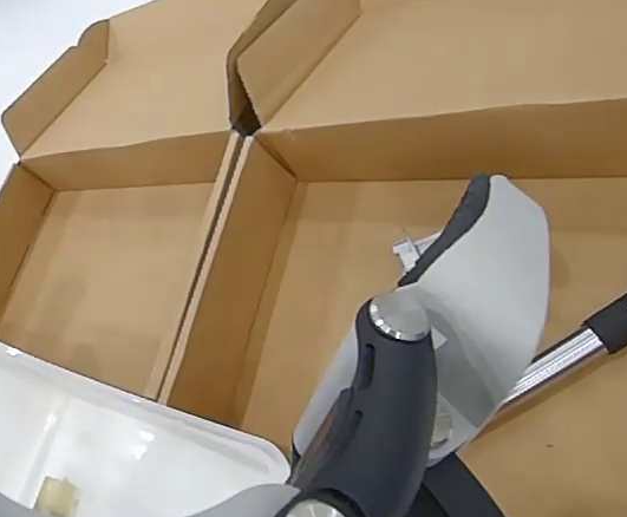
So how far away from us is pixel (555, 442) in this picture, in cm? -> ~33 cm
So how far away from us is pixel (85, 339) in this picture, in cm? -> ~51 cm
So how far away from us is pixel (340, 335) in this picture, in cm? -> ~41 cm
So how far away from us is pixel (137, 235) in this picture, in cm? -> ~54 cm
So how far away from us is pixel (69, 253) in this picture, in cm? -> ~57 cm
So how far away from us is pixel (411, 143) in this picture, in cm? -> ~39 cm
